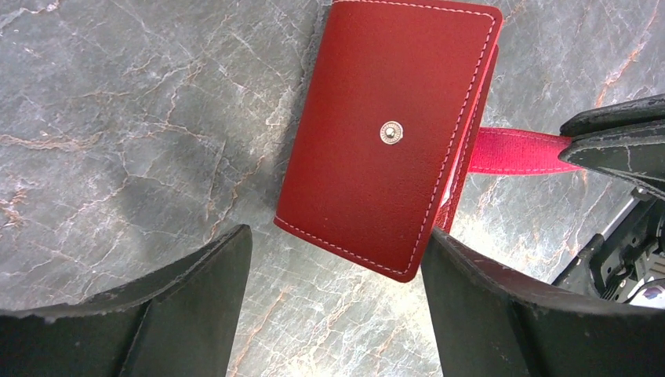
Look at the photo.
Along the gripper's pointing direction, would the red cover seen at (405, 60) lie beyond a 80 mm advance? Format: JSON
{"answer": false}

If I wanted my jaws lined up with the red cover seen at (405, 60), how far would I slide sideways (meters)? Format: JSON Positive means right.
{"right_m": 0.028}

